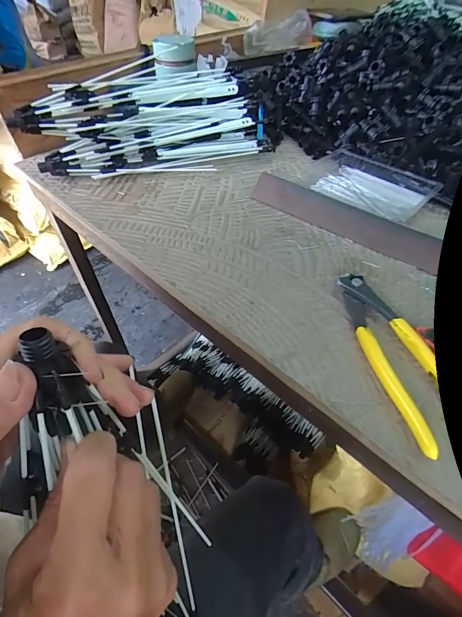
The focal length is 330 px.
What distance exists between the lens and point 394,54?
1.619ft

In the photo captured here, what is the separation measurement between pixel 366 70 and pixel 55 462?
63.1 centimetres

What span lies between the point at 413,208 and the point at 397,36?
30.4 centimetres

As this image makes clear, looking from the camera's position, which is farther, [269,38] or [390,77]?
[269,38]

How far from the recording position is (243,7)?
208.5 cm

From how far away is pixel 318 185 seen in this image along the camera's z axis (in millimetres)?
444

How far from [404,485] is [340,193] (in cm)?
33.6

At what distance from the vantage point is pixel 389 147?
1.535 feet

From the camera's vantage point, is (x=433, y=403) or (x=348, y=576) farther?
(x=348, y=576)

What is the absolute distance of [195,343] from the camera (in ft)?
3.413

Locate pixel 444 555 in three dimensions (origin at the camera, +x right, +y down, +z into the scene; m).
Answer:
(0.333, 0.386, 0.522)

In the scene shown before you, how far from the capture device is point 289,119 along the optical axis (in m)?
0.547

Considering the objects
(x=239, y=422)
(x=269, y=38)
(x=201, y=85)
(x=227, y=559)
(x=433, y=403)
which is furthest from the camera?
(x=239, y=422)

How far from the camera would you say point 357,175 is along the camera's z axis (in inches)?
18.06

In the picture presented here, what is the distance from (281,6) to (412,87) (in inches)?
15.95

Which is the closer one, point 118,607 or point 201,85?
point 118,607

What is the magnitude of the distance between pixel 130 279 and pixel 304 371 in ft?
4.332

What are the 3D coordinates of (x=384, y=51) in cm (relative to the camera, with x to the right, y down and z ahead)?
(23.2, -38.8, 50.4)

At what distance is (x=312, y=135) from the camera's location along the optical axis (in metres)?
0.518

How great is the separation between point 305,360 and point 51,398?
182 mm

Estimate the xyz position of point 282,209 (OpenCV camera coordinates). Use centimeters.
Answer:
(6.3, -12.2, 41.4)

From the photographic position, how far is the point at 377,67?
50.1 centimetres

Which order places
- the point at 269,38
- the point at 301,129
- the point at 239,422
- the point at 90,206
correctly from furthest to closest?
the point at 239,422
the point at 269,38
the point at 301,129
the point at 90,206
